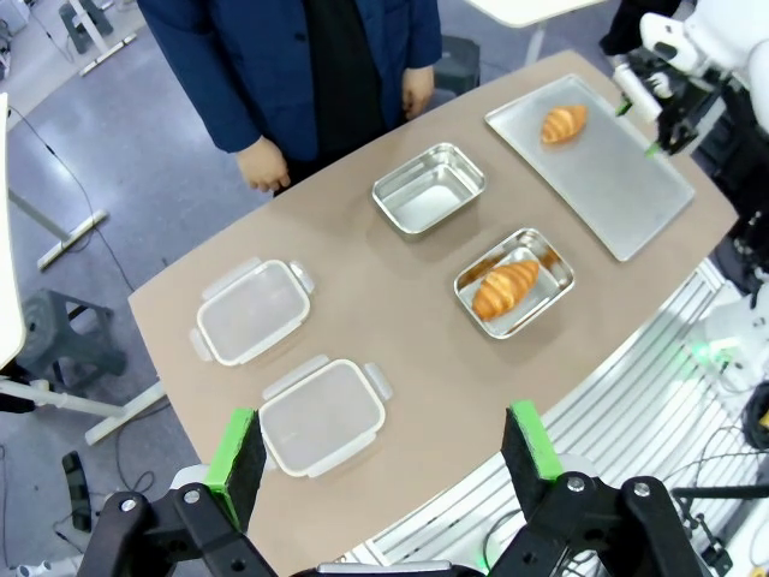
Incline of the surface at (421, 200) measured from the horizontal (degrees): 2
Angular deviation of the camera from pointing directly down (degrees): 20
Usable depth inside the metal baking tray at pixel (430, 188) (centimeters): 5.2
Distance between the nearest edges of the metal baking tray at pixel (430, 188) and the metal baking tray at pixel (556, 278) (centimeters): 8.8
